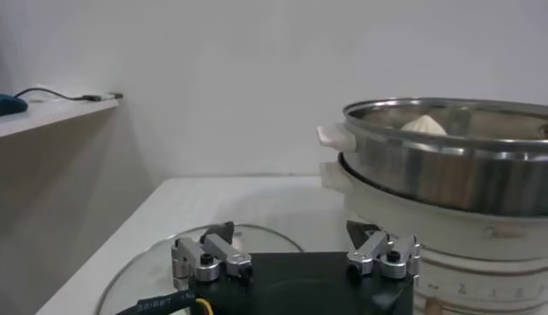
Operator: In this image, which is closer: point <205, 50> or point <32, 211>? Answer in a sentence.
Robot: In the depth comparison of point <205, 50> and point <32, 211>, the closer one is point <205, 50>.
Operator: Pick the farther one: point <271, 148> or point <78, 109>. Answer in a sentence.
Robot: Between point <271, 148> and point <78, 109>, the object deeper in the scene is point <271, 148>.
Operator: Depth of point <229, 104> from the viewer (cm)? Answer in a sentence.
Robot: Looking through the camera, point <229, 104> is about 67.3cm away.
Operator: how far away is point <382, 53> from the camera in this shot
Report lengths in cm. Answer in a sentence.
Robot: The estimated depth of point <382, 53> from the camera is 62.0cm.
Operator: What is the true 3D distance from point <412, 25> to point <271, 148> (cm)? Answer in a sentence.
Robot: The straight-line distance between point <412, 25> and point <271, 148> is 41.4cm.
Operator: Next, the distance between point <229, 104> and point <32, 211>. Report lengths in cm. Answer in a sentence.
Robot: As the crow flies, point <229, 104> to point <32, 211> is 64.5cm.
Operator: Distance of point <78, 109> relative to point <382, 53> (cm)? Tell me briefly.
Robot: Straight-line distance, point <382, 53> to point <78, 109>: 64.0cm.
